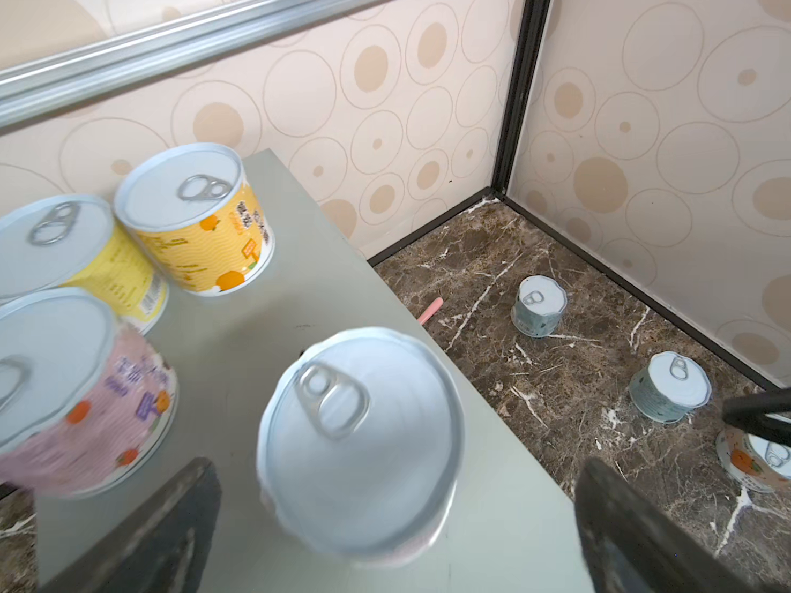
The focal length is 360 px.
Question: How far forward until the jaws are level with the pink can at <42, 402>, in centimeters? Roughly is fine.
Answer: 5 centimeters.

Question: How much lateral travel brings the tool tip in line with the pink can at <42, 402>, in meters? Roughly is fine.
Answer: Left by 0.14 meters.

